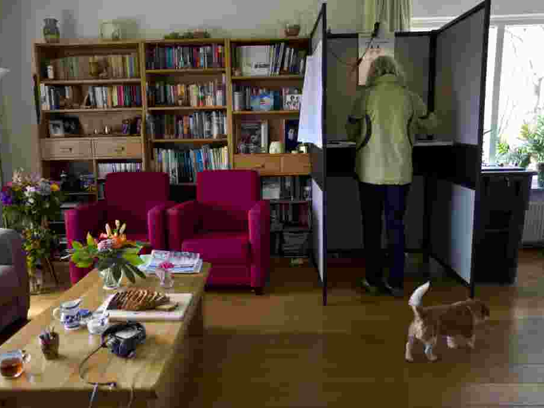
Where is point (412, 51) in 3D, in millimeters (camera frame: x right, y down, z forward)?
(1167, -1267, 3906)

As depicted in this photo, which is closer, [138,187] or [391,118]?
[391,118]

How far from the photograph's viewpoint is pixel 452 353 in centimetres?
259

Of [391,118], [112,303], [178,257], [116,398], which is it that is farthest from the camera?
[391,118]

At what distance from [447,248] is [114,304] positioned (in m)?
2.61

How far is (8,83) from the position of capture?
4.41 metres

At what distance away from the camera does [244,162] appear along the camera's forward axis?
4190mm

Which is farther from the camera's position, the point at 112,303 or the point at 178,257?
the point at 178,257

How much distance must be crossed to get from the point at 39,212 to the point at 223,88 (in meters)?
1.89

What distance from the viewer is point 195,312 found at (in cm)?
267

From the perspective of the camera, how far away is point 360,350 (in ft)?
8.57

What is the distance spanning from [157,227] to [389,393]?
202cm

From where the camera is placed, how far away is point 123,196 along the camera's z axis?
3938 mm

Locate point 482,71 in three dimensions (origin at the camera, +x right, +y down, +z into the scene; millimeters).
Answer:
(1298, -817, 2903)

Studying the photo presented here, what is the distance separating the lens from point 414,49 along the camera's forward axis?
12.8 feet

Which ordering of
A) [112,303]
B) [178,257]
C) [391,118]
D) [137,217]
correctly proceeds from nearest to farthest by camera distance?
[112,303] < [178,257] < [391,118] < [137,217]

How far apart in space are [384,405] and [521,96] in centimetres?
374

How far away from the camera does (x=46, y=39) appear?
4.13 meters

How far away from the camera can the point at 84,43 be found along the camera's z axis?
4.14 meters

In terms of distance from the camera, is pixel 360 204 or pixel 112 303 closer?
pixel 112 303

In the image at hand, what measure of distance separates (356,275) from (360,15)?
7.74ft

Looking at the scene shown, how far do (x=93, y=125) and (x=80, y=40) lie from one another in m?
0.79

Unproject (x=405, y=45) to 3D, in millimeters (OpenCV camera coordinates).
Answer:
(1107, -1322, 3904)
